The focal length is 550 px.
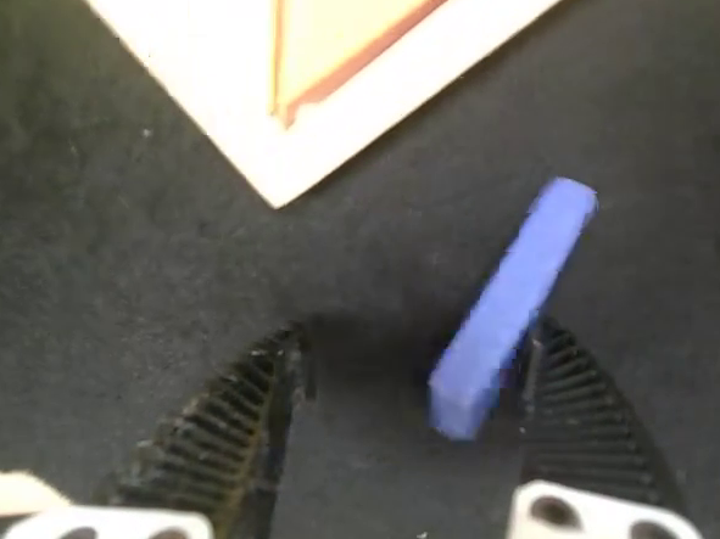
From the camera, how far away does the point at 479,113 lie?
0.101 meters

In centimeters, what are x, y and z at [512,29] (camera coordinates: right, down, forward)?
(2.4, -3.8, 8.7)

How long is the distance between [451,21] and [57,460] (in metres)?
0.141

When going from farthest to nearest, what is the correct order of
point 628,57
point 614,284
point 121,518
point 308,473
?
point 308,473
point 614,284
point 628,57
point 121,518

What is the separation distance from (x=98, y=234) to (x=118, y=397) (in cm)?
4.4

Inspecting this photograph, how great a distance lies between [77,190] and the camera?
109 millimetres

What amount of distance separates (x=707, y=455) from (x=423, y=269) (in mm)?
91

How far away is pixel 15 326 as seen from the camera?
124mm

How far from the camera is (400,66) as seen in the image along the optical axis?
0.297 ft

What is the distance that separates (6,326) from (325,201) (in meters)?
0.079

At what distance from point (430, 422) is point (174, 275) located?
70 mm

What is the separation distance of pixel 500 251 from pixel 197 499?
0.072 m

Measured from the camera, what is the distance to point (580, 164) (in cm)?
10.5

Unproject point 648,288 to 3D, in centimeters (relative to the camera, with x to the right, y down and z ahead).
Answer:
(6.1, 0.4, 11.8)

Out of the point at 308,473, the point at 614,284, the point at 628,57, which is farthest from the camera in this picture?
the point at 308,473

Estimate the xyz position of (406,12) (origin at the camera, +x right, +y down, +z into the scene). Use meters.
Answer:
(0.007, -0.039, 0.084)

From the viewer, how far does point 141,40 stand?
0.090m

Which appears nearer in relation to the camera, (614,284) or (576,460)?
(576,460)

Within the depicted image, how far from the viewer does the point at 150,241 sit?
114mm

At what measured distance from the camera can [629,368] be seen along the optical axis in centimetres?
12.7

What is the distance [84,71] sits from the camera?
3.85 inches

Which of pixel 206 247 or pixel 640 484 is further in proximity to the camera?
pixel 206 247

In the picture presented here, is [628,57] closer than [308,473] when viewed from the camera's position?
Yes
